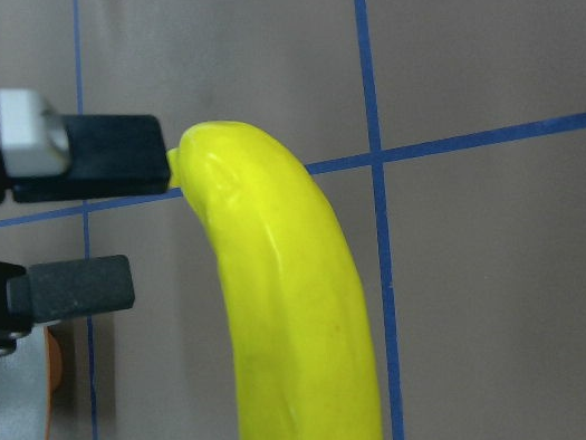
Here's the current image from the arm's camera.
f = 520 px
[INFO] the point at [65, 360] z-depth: 26.2 inches
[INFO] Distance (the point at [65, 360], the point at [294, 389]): 24.7 inches
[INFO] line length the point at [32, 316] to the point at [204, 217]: 4.5 inches
